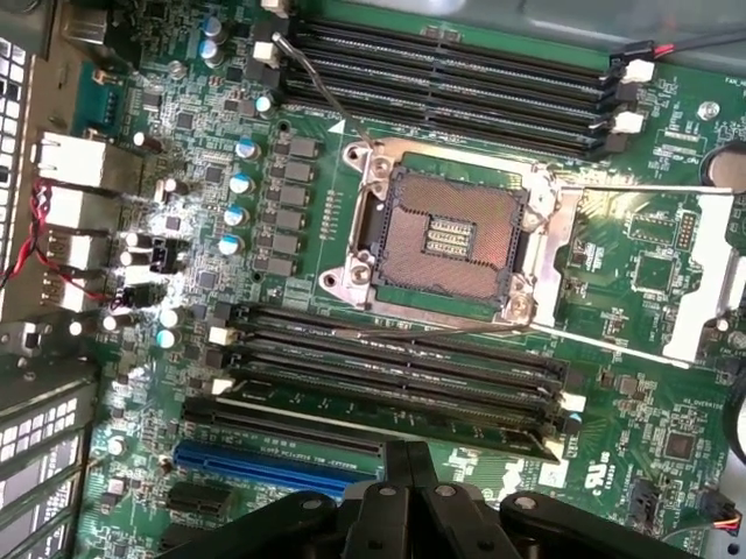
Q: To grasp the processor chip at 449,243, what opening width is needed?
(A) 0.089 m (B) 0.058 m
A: B
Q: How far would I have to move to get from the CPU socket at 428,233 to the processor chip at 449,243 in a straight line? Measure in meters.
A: 0.011 m
